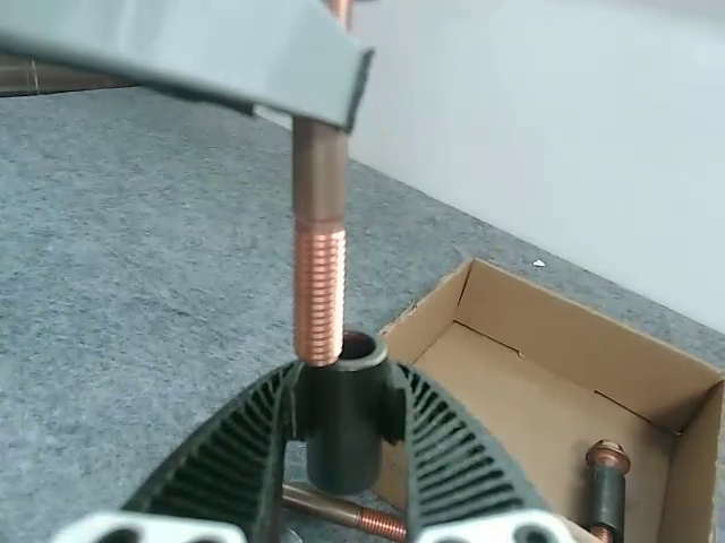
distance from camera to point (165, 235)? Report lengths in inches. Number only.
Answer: 15.3
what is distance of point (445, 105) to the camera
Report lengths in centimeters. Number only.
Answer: 50.0
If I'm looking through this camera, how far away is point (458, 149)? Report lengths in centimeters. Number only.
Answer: 50.7
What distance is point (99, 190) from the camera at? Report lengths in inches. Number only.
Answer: 16.9
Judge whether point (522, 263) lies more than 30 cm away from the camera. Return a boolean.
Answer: true
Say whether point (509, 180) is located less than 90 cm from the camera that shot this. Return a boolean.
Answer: true
